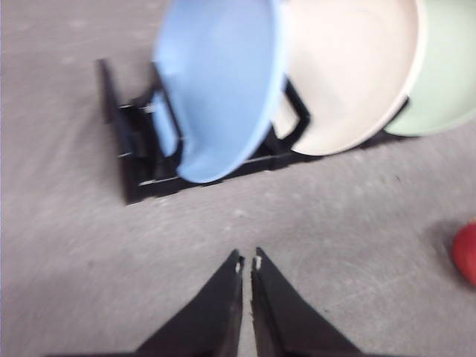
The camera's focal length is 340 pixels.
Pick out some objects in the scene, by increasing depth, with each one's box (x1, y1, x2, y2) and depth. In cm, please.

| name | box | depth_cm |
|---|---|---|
| blue plate | [153, 0, 285, 183] | 32.3 |
| black dish rack | [97, 60, 407, 204] | 33.8 |
| white plate | [274, 0, 427, 155] | 36.3 |
| light green plate | [385, 0, 476, 136] | 42.4 |

